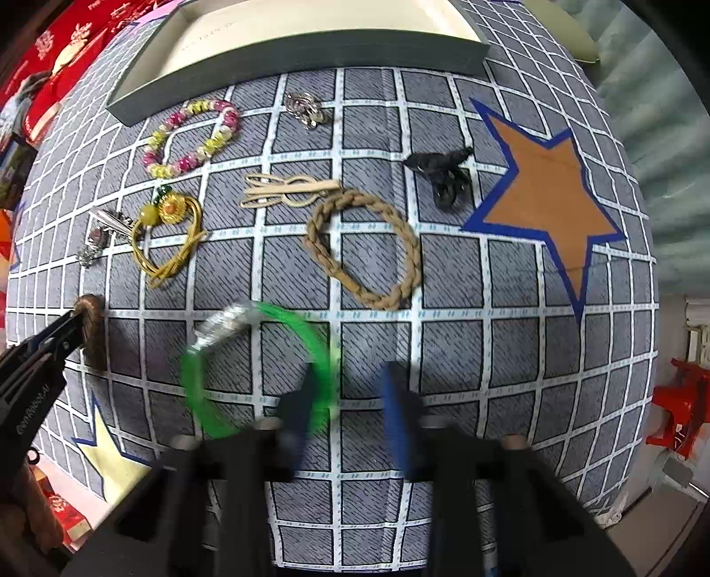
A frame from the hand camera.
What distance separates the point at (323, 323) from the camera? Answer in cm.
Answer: 11.5
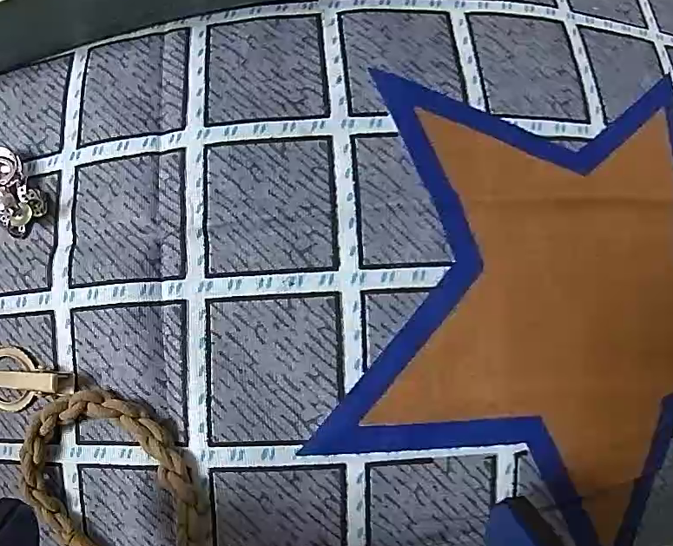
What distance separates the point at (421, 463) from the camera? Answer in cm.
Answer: 13.2
